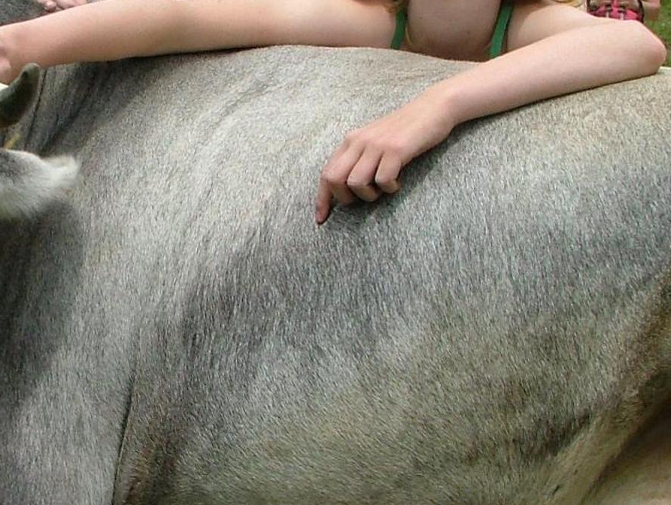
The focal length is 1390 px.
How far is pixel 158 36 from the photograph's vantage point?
459 cm

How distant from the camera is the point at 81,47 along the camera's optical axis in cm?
436

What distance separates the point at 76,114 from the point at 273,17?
0.77 meters

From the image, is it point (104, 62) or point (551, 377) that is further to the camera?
point (104, 62)

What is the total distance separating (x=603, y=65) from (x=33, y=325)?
6.31 feet

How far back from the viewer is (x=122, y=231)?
171 inches

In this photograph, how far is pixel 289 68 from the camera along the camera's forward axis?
185 inches

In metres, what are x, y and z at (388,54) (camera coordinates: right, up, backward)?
(0.18, 0.68, -4.77)

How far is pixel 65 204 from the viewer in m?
4.42

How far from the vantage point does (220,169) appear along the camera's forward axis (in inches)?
172

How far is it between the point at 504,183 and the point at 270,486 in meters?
1.12

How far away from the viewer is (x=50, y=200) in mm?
4202

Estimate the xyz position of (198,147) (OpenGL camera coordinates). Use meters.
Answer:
(-0.44, 0.34, -4.46)

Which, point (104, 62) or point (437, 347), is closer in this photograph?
point (437, 347)

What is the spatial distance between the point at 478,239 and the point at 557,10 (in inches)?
43.1

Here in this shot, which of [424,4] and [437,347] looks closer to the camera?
[437,347]

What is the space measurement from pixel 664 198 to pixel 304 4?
155cm

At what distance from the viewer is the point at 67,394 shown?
13.6ft

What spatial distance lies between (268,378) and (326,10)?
149cm

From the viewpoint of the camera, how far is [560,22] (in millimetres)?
4686

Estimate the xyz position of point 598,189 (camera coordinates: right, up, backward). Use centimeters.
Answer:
(74, 18, -404)
